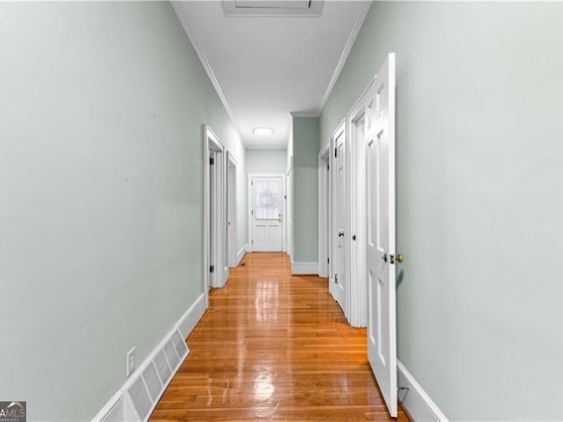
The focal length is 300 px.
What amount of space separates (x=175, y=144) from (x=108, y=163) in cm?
99

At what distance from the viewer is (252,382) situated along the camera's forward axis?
2.00 meters

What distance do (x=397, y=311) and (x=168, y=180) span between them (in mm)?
1821

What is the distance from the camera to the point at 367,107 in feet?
7.07

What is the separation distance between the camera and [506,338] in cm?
100

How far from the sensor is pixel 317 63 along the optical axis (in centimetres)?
333

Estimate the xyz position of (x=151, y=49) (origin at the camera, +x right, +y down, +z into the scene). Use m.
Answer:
(-0.84, -1.04, 1.95)

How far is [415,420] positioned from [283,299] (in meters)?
2.34

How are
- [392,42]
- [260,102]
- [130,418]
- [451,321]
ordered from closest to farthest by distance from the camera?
1. [451,321]
2. [130,418]
3. [392,42]
4. [260,102]

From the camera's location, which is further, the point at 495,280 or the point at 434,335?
the point at 434,335

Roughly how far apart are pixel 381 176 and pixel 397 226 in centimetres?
32

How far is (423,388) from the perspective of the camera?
60.8 inches

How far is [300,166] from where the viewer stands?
5.18 m

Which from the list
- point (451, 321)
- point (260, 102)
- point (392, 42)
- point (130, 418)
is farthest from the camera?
point (260, 102)

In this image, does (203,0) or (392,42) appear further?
(203,0)

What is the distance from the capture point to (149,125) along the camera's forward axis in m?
1.93

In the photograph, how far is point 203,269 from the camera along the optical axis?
328cm

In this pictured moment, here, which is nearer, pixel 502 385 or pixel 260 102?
pixel 502 385

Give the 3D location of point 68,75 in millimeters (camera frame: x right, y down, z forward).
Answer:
(-844, -537, 1205)

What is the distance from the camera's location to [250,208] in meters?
8.00

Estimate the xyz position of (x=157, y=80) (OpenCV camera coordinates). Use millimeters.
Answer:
(-837, -877, 2043)

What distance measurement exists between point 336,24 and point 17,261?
273 centimetres

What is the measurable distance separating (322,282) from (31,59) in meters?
4.25
